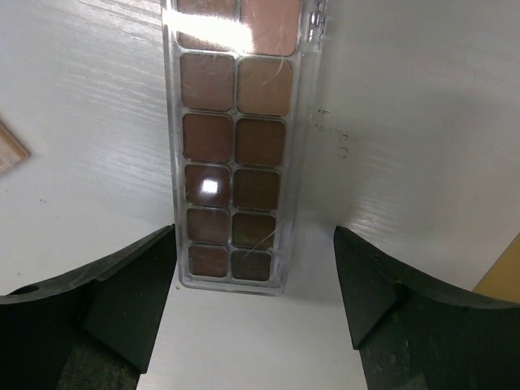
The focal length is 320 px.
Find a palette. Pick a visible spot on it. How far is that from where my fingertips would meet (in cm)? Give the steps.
Where the fingertips would meet: pixel (254, 233), depth ≈ 14.9 cm
Palette: pixel (242, 57), depth ≈ 11.3 cm
Ahead = object depth - fingertip depth = 11.3 - 14.9 = -3.6 cm
Right of the fingertips ≈ -0.3 cm
Down from the fingertips ≈ -6.7 cm
Distance = sqrt(ahead^2 + right^2 + down^2) = sqrt((-3.6)^2 + (-0.3)^2 + (-6.7)^2) = 7.6 cm
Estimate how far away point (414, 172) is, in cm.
13.3
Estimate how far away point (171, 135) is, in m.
0.129
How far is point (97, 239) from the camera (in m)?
0.158
